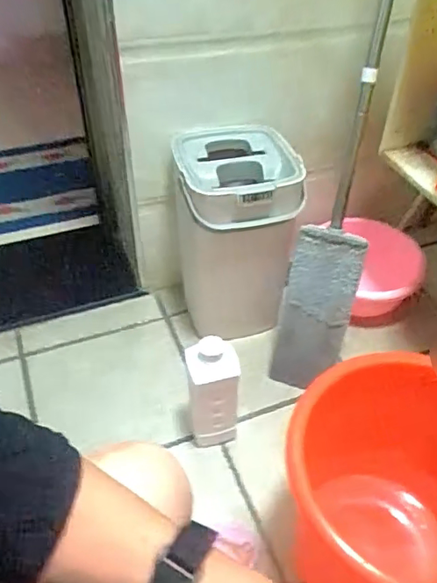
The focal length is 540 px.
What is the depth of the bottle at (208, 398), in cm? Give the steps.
Endpoints: (209, 335), (217, 445)
Physical size ≈ 18.5 cm
Apparent size = √((217 - 209)² + (445 - 335)²) = 110 px
Distance from the camera = focal length × physical size / apparent size = 540 × 18.5 / 110 = 90.8 cm
